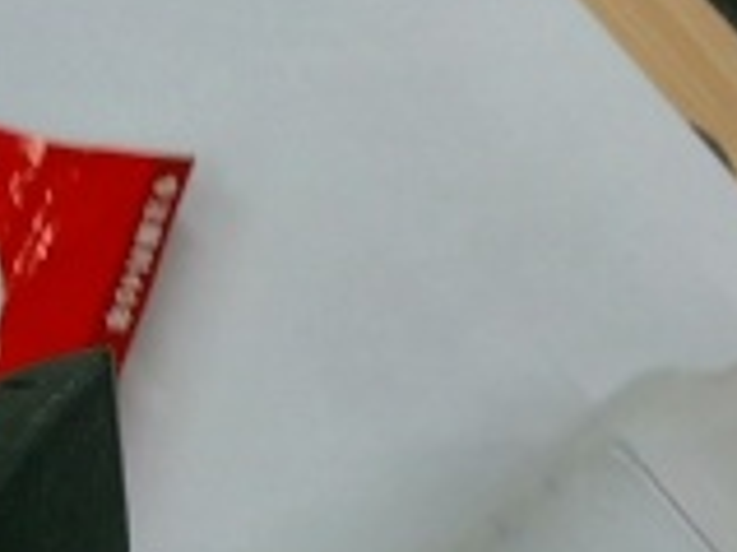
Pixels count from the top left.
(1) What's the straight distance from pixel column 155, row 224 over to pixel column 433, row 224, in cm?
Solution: 11cm
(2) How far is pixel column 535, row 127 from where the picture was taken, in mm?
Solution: 410mm
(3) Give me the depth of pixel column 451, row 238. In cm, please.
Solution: 37cm
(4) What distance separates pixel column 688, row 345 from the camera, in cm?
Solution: 38cm
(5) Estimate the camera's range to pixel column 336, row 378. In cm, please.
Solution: 34cm
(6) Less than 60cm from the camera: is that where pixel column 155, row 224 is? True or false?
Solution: true
